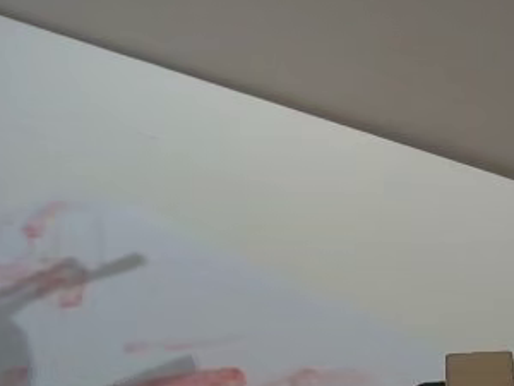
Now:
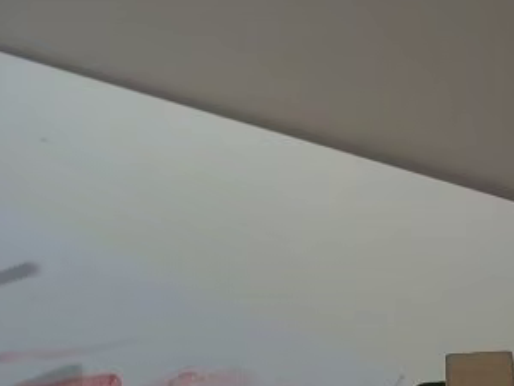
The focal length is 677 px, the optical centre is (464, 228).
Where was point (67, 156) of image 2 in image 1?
[167, 150]
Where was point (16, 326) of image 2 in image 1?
[139, 317]
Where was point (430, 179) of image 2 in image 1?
out of view
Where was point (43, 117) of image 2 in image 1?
[139, 110]
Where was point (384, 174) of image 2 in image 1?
[476, 175]
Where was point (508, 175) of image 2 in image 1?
out of view
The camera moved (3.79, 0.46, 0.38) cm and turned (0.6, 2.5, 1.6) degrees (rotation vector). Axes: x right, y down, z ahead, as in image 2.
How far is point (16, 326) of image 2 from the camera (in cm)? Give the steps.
Match in image 1: (139, 317)
Lens distortion: too large to triangulate
Estimated depth: about 29.8 cm
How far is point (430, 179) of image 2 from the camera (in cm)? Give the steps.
Match in image 1: out of view, so can't triangulate
Estimated depth: about 42.2 cm
